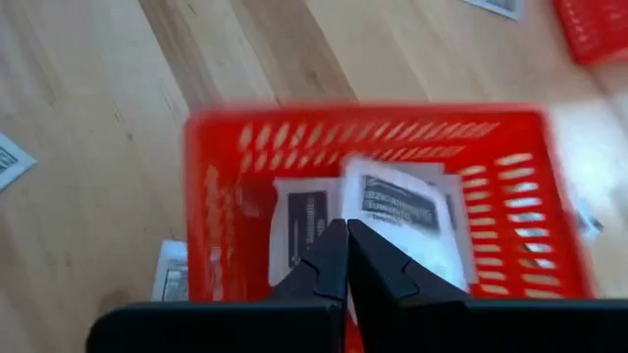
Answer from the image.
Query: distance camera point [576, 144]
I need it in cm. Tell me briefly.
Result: In camera coordinates, point [576, 144] has a depth of 22.0 cm.
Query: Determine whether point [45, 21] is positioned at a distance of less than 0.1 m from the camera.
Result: no
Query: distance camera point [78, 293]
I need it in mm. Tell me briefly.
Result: In camera coordinates, point [78, 293] has a depth of 140 mm.
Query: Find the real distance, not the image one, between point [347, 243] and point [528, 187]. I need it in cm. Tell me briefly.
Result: Point [347, 243] and point [528, 187] are 11.0 cm apart.
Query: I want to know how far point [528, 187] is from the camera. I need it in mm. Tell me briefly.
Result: The camera is separated from point [528, 187] by 147 mm.
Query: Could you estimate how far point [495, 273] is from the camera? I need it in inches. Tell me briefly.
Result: In this image, the depth of point [495, 273] is roughly 6.3 in.
